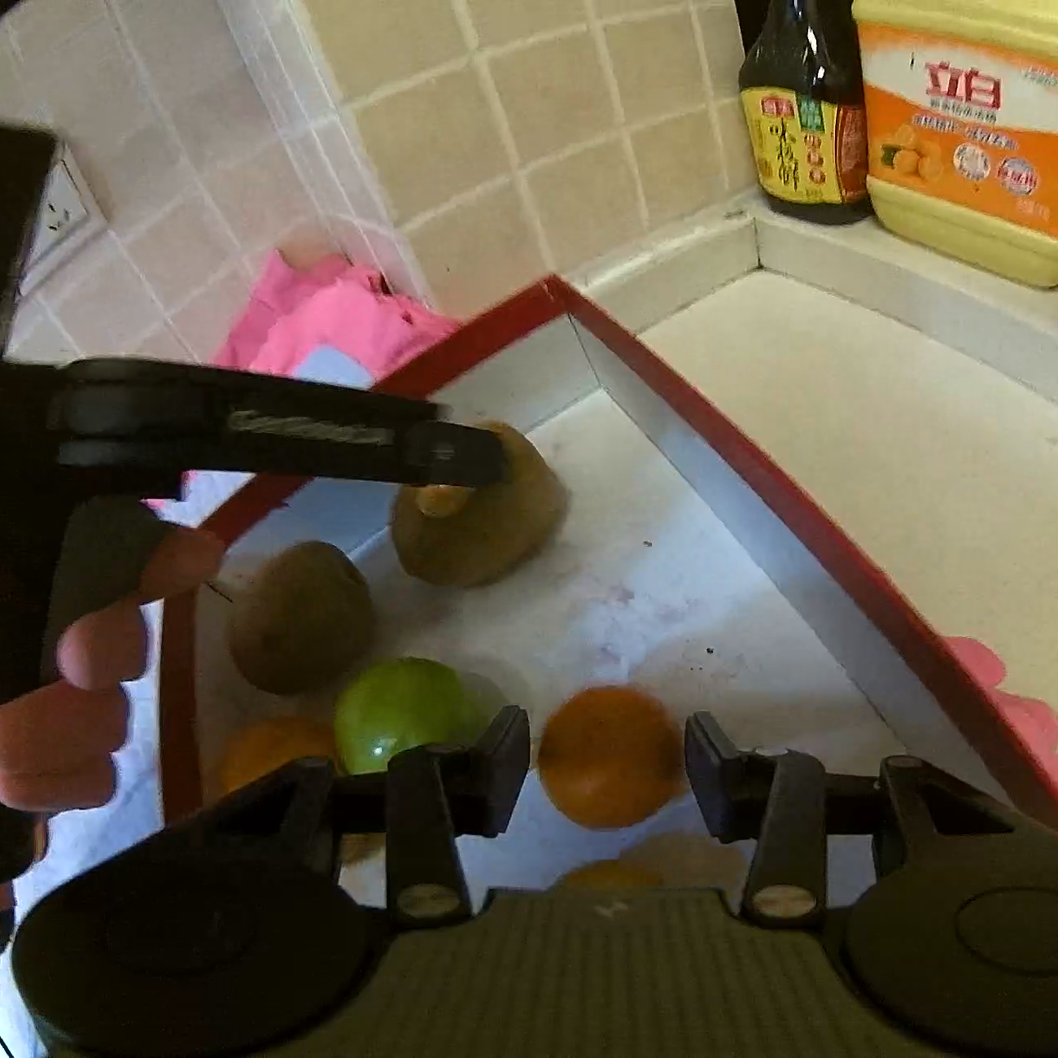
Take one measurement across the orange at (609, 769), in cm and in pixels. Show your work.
Actual span ~ 3.1 cm
Edges: (605, 686), (613, 829)
Apparent span = sqrt((613 - 605)**2 + (829 - 686)**2) = 143 px
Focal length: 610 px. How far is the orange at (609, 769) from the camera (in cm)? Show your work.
Distance = focal length * actual span / apparent span = 610 * 3.1 / 143 = 13.2 cm
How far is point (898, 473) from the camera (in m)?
0.27
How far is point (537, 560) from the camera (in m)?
0.24
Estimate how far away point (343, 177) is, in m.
0.27
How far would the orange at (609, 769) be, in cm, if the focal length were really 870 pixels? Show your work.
Distance = focal length * actual span / apparent span = 870 * 3.1 / 143 = 18.9 cm
